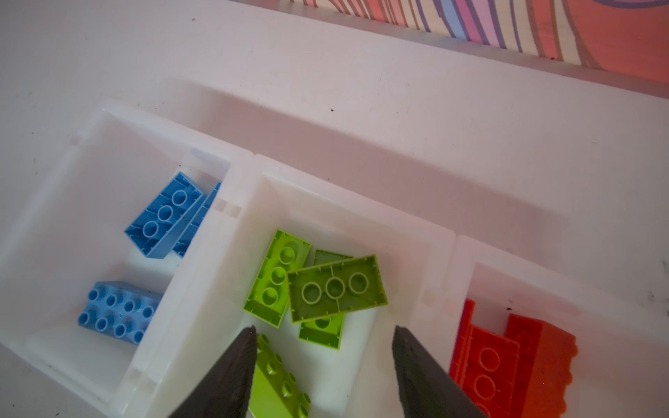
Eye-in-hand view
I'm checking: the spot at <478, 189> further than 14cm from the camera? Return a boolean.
True
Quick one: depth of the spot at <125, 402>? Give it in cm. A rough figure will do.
11cm
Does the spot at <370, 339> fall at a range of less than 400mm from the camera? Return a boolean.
True
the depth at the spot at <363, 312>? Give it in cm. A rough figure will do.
19cm
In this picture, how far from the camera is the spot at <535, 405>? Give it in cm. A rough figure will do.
14cm
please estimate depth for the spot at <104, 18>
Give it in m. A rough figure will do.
0.29m
